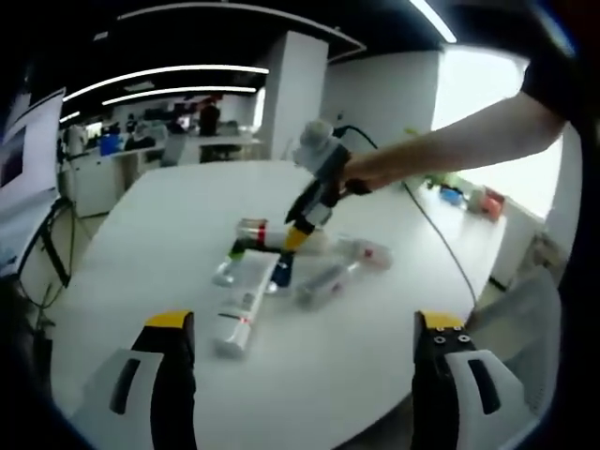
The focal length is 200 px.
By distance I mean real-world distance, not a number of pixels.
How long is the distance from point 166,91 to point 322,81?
4.015 meters

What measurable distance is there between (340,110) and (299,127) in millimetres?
1021

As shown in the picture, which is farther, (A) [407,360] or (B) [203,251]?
(B) [203,251]

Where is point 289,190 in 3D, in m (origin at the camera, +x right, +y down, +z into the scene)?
(-0.054, -0.115, 0.685)

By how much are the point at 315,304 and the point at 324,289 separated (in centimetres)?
2.6

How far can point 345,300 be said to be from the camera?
27.8 centimetres

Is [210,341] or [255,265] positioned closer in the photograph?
[210,341]

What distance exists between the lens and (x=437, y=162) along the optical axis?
223mm

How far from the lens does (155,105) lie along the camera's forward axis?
3.255m

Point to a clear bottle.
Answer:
[323,281]

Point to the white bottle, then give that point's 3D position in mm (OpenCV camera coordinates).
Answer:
(267, 239), at (-67, 28, 356)

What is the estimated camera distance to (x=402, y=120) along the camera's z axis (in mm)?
2293

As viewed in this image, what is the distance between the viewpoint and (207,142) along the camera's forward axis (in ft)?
7.199

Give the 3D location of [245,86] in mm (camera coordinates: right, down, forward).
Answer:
(-1566, -3609, 4166)

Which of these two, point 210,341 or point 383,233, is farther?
point 383,233

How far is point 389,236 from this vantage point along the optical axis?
0.479 metres

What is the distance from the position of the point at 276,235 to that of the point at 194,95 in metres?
5.348

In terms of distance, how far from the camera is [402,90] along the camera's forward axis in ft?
6.986

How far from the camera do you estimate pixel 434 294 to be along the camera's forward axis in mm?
294

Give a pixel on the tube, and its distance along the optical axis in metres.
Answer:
(243,305), 0.214 metres
